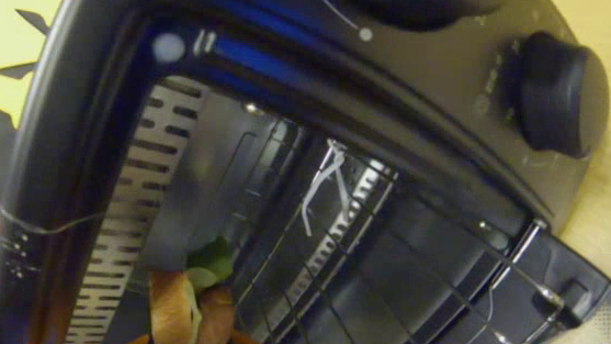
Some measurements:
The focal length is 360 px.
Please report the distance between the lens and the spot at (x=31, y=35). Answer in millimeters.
465 millimeters.
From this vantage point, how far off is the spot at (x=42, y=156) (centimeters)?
5 centimeters.
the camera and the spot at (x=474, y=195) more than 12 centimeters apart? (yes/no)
No.
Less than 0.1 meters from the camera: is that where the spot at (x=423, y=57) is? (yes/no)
Yes.
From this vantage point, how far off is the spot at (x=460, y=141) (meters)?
0.08 meters.
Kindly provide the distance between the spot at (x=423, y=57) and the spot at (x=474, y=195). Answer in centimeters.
5 centimeters.
